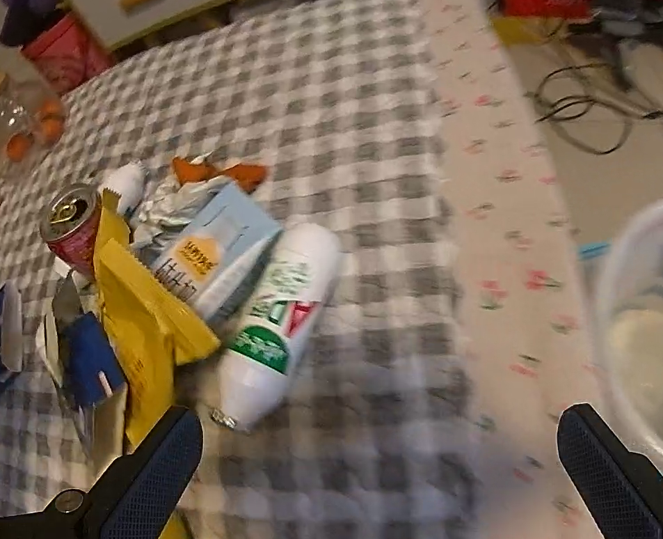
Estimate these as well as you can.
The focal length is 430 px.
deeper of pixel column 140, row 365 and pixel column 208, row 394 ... pixel column 208, row 394
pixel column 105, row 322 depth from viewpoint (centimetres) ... 21
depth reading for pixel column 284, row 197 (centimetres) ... 29
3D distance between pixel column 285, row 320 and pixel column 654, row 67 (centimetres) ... 89
